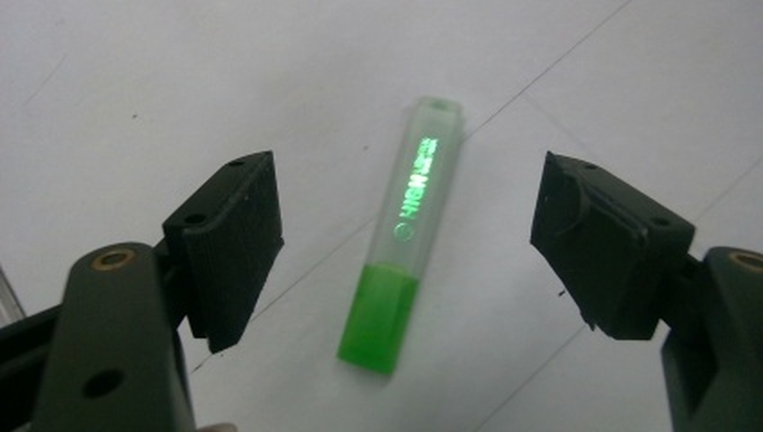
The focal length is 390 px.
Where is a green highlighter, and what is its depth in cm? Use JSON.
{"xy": [416, 189], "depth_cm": 17.0}
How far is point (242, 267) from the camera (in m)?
0.088
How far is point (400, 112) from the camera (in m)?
0.191
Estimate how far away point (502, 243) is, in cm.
17.0
